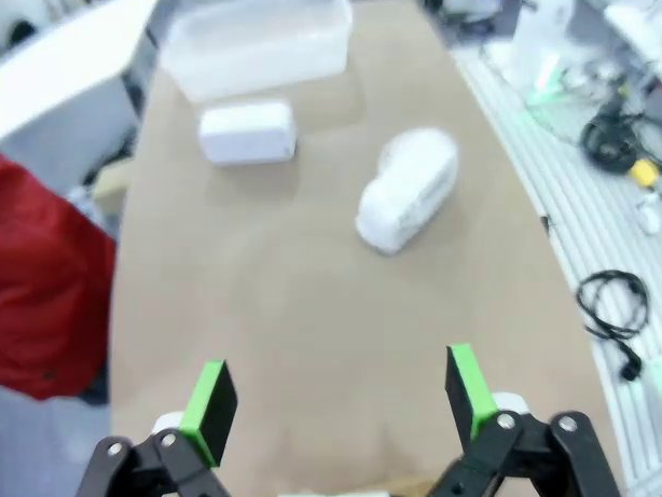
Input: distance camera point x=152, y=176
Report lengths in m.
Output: 0.590 m.
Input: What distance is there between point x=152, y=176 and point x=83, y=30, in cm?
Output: 90.6 cm.
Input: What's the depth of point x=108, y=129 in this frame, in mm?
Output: 2056 mm.
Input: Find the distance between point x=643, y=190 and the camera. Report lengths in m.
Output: 0.632 m.
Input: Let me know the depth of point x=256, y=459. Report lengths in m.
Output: 0.378 m.
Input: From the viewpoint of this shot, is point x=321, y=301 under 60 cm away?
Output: Yes.
